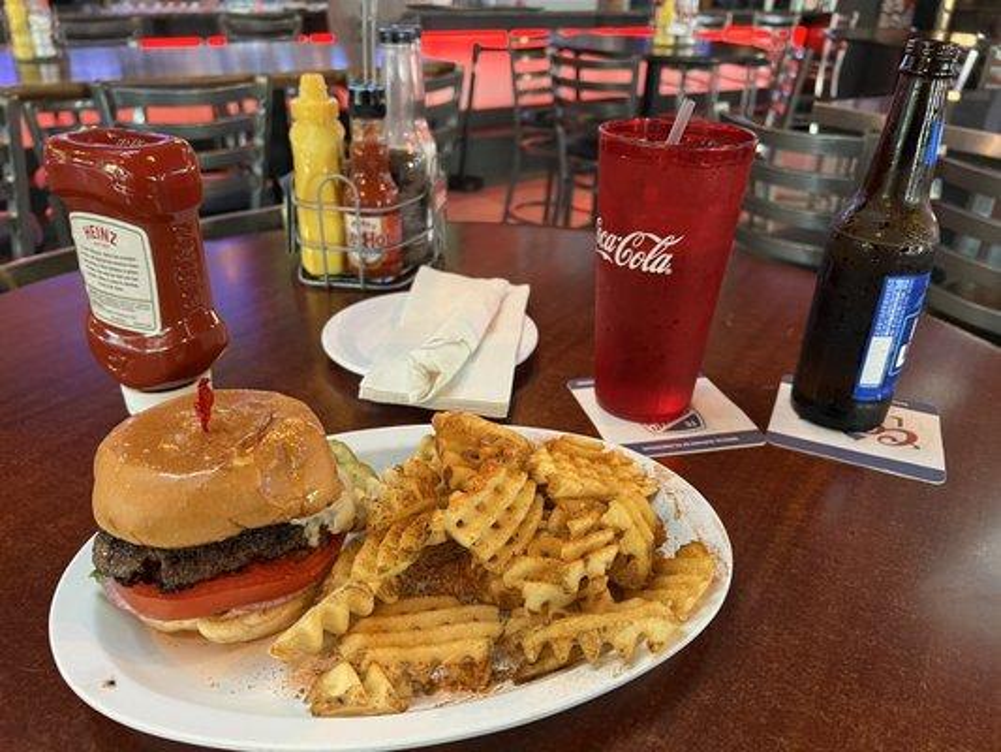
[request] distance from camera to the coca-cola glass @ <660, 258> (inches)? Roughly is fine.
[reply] About 24in
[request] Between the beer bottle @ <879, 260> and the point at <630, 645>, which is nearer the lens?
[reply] The point at <630, 645>
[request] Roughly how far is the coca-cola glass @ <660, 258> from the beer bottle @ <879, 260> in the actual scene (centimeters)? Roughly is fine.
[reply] About 12cm
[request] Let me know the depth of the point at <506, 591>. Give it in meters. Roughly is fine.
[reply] About 0.51m
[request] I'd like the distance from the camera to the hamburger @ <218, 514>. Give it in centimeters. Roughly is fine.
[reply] About 51cm
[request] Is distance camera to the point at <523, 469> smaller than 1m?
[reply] Yep
